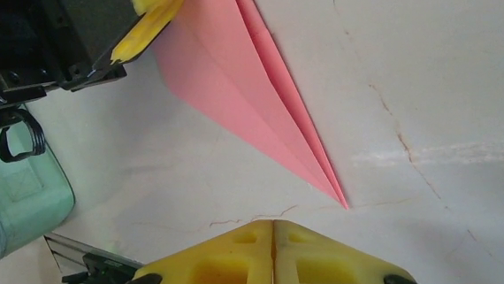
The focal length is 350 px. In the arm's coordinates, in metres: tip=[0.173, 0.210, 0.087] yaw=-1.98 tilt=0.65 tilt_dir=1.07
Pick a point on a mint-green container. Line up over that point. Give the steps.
Mint-green container: at (29, 192)
Where the gripper would land: (382, 134)
Offset right in the picture ≈ -0.392 m
Offset up in the picture ≈ -0.184 m
Picture right, in the arm's axes = (cos(yaw), sin(yaw)) = (cos(-1.98), sin(-1.98)) = (-0.398, -0.917)
Picture up, in the arm's axes = (-sin(yaw), cos(yaw)) = (0.917, -0.398)
Move = offset right * picture right + offset up * picture up = -0.392 * (-0.398, -0.917) + (-0.184) * (0.917, -0.398) = (-0.013, 0.433) m
Goal = tip + move = (0.173, 0.210) + (-0.013, 0.433) = (0.160, 0.643) m
Length of the move = sqrt((-0.013)^2 + 0.433^2) = 0.433 m
Lined up to begin with (within 0.02 m)? 0.433 >= 0.02, so no
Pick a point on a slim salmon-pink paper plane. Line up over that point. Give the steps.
Slim salmon-pink paper plane: at (220, 62)
Where the gripper would land: (382, 134)
Offset right in the picture ≈ -0.095 m
Offset up in the picture ≈ 0.015 m
Picture right, in the arm's axes = (cos(yaw), sin(yaw)) = (cos(-1.98), sin(-1.98)) = (-0.398, -0.917)
Picture up, in the arm's axes = (-sin(yaw), cos(yaw)) = (0.917, -0.398)
Move = offset right * picture right + offset up * picture up = -0.095 * (-0.398, -0.917) + 0.015 * (0.917, -0.398) = (0.052, 0.081) m
Goal = tip + move = (0.173, 0.210) + (0.052, 0.081) = (0.225, 0.291) m
Length of the move = sqrt(0.052^2 + 0.081^2) = 0.096 m
Lined up to begin with (within 0.02 m)? 0.096 >= 0.02, so no
